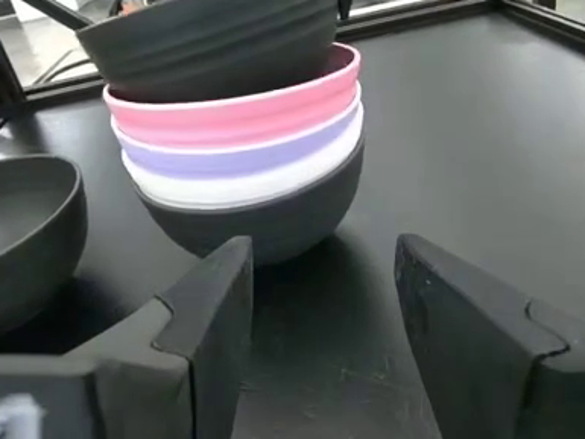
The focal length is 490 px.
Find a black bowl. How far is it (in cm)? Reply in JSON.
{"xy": [215, 35], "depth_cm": 22.4}
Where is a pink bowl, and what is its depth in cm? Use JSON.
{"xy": [245, 111], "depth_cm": 22.9}
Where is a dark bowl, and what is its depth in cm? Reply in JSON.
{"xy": [260, 221], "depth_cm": 25.8}
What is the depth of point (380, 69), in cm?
59.3
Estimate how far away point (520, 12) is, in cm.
64.8
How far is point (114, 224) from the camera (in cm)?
41.5
